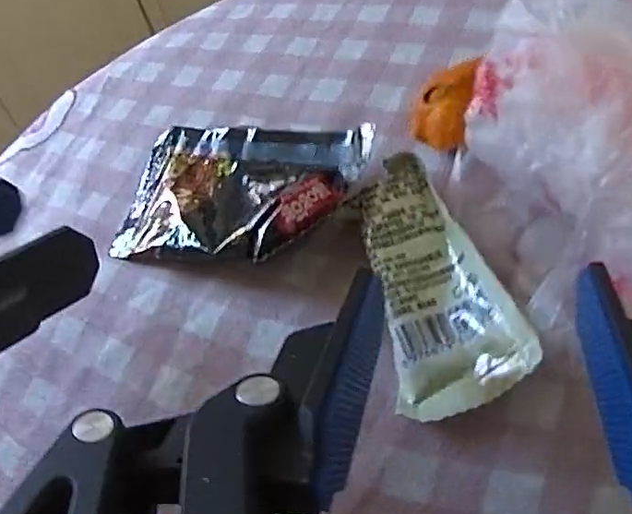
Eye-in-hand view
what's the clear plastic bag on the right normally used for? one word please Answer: carrying
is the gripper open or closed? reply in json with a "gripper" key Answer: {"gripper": "open"}
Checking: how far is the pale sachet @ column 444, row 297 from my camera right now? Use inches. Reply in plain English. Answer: 5.5 inches from the camera.
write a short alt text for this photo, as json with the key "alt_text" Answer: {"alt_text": "a robot gripper reaching over food wrappers and a plastic bag on a checked tablecloth"}
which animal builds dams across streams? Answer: the beaver
